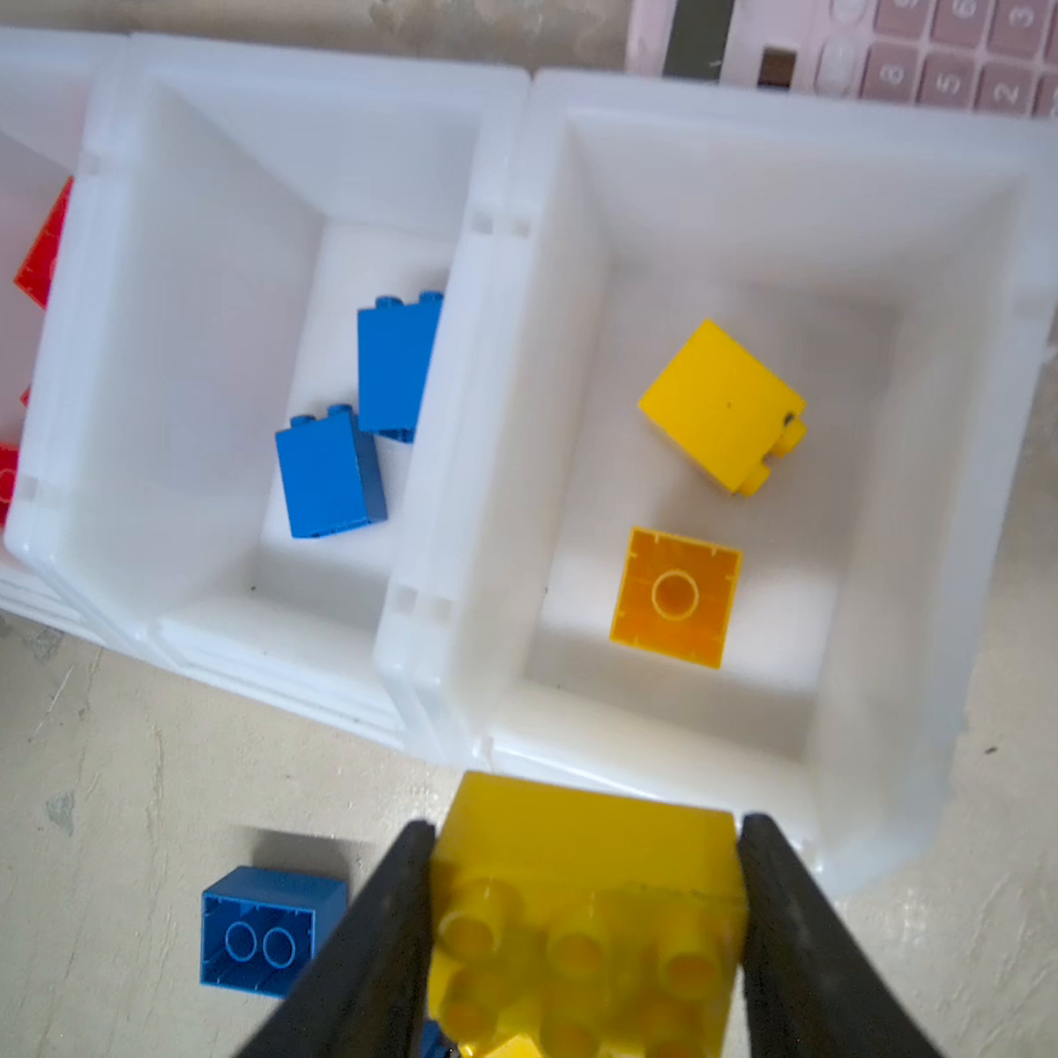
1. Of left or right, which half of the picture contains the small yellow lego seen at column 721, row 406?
right
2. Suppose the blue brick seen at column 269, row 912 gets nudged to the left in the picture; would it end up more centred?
no
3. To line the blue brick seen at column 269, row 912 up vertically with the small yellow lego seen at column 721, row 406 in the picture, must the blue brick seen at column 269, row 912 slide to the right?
yes
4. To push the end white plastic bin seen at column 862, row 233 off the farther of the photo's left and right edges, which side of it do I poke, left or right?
right
